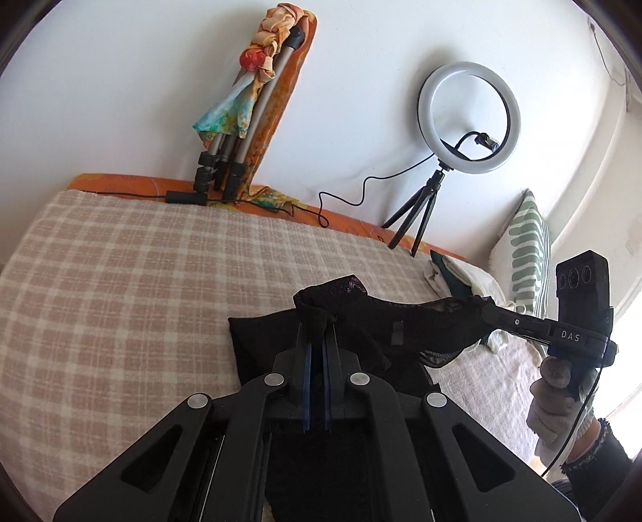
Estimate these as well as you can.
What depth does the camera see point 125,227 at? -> It's about 218 mm away.
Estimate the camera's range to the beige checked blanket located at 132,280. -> Estimated at 181 mm.
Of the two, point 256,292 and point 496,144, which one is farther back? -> Probably point 496,144.
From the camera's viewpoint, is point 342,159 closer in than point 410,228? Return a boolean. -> True
